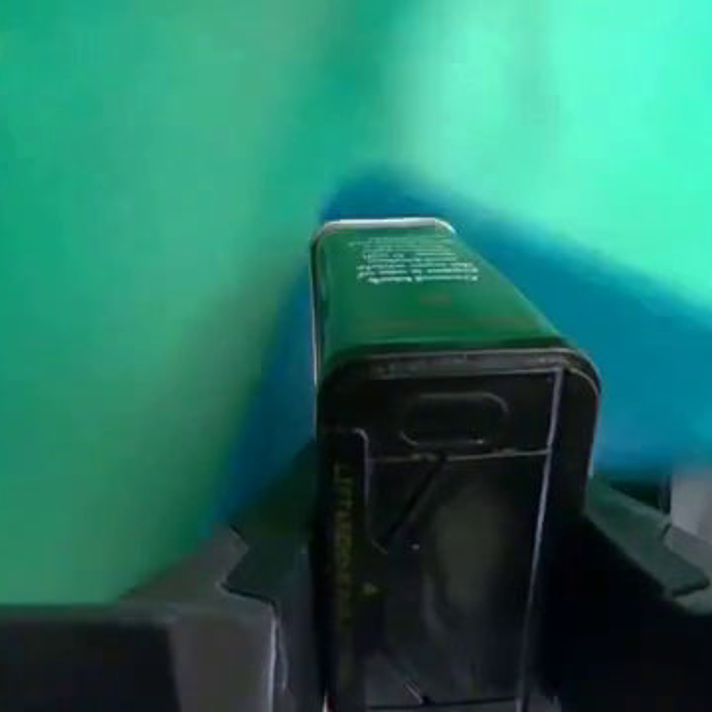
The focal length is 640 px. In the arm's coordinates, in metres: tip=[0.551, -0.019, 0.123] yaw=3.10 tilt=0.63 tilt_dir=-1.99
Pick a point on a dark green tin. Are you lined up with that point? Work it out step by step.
Dark green tin: pixel (440, 426)
Spot straight below the gripper: (423, 468)
Offset right in the picture ~ -0.013 m, after correcting for the viewing angle (in raw pixels, the point is right of the landing spot)
Offset up in the picture ~ 0.002 m
Picture right, in the arm's axes = (cos(yaw), sin(yaw)) = (cos(3.10), sin(3.10)) = (-0.999, 0.042)
Picture up, in the arm's axes = (-sin(yaw), cos(yaw)) = (-0.042, -0.999)
Move = offset right * picture right + offset up * picture up = -0.013 * (-0.999, 0.042) + 0.002 * (-0.042, -0.999) = (0.013, -0.003) m
Target = tip + move = (0.551, -0.019) + (0.013, -0.003) = (0.564, -0.022) m
Distance to move = sqrt(0.013**2 + (-0.003)**2) = 0.013 m
Lined up (within 0.02 m)? 0.013 < 0.02, so yes
